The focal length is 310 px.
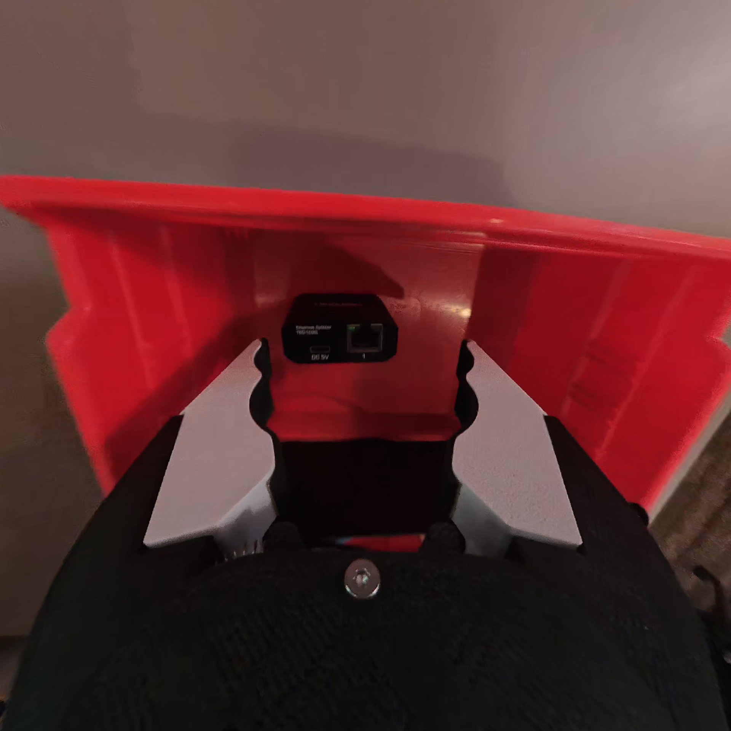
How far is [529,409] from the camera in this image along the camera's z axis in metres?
0.090

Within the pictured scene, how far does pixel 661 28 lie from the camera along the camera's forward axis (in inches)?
5.73

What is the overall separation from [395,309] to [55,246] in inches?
5.78

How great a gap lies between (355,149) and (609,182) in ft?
0.469

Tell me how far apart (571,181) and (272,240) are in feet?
0.551

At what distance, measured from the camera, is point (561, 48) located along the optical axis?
0.145m

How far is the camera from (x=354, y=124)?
0.149 metres

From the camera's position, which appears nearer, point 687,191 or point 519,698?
point 519,698

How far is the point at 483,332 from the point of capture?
0.200m

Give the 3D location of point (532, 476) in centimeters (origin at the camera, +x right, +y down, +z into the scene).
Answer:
(3.9, 2.6, 7.1)

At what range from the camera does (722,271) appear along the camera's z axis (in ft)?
0.349

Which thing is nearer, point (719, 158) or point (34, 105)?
point (34, 105)

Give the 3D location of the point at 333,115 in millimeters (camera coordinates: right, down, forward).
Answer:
(-15, -120, 147)

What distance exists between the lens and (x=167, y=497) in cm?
6.7

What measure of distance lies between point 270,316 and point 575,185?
0.617ft

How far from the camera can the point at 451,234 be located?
103 mm

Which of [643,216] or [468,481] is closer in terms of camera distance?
[468,481]
